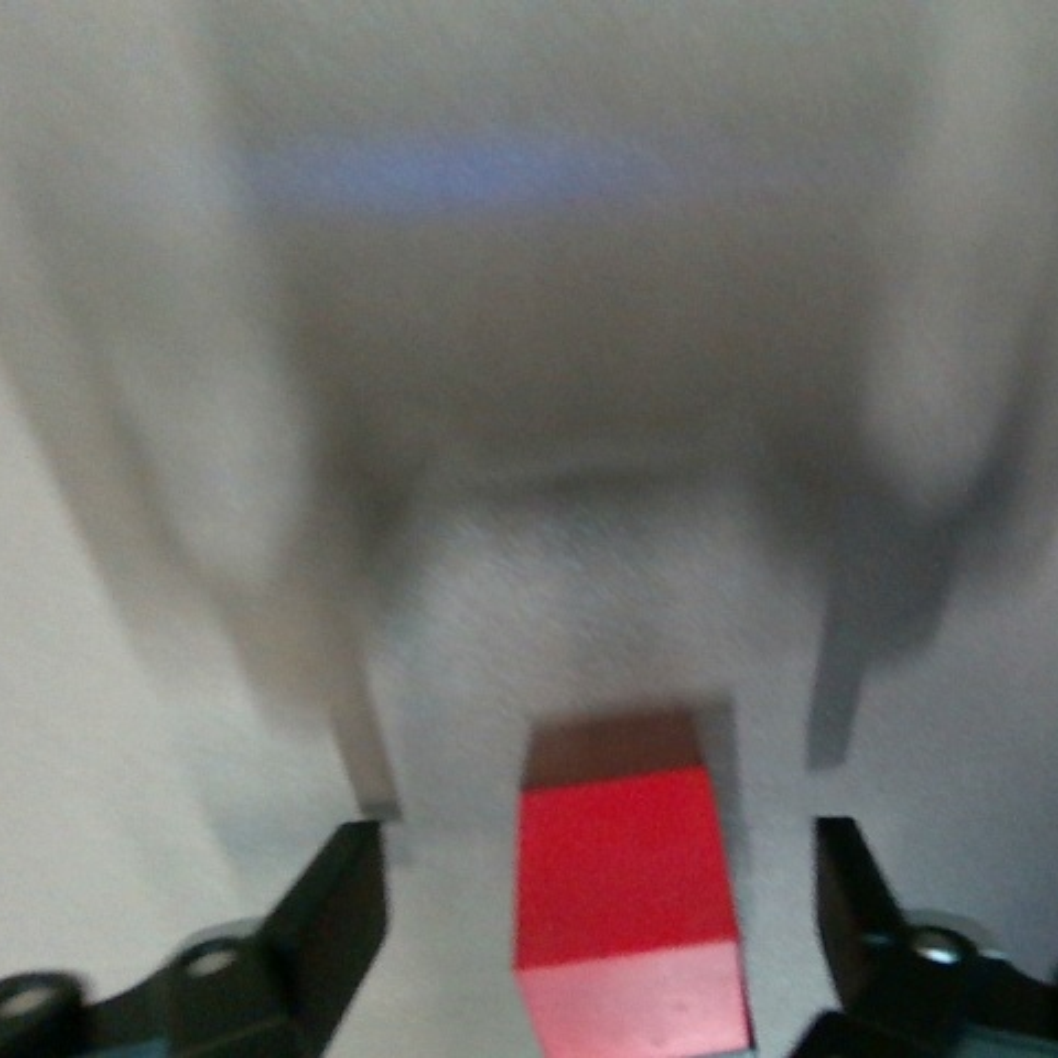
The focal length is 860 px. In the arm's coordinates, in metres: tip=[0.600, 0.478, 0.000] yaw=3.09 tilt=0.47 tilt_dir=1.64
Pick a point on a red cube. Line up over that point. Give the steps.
Red cube: at (629, 964)
Spot straight below the gripper: (599, 842)
Offset right in the picture: about 0.004 m
Offset up in the picture: about 0.012 m, ignoring height (the point only appears below the landing spot because of the viewpoint)
Picture right, in the arm's axes = (cos(yaw), sin(yaw)) = (cos(3.09), sin(3.09)) = (-0.999, 0.052)
Picture up, in the arm's axes = (-sin(yaw), cos(yaw)) = (-0.052, -0.999)
Move = offset right * picture right + offset up * picture up = 0.004 * (-0.999, 0.052) + 0.012 * (-0.052, -0.999) = (-0.005, -0.012) m
Target = tip + move = (0.600, 0.478) + (-0.005, -0.012) = (0.595, 0.466) m
Distance to move = sqrt((-0.005)^2 + (-0.012)^2) = 0.013 m
Lined up to begin with (within 0.02 m)? 0.013 < 0.02, so yes
